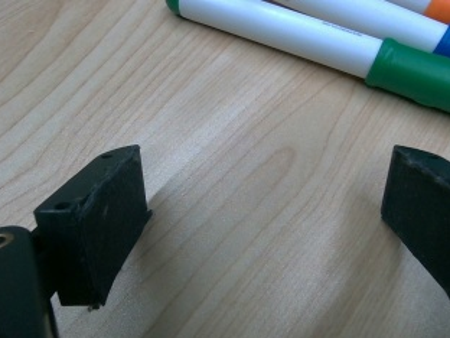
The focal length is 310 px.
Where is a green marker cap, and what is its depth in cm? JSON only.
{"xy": [449, 85], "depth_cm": 10.7}
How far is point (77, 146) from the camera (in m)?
0.11
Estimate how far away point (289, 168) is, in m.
0.11
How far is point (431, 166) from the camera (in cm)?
7.2
